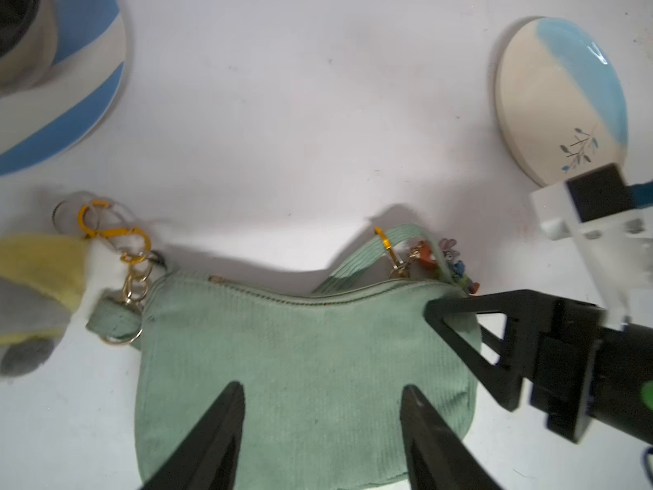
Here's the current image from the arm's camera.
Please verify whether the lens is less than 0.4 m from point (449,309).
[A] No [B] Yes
B
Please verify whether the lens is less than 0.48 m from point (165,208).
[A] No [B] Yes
B
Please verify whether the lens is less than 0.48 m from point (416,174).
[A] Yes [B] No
A
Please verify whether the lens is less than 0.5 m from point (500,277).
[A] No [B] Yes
B
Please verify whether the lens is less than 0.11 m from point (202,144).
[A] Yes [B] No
B
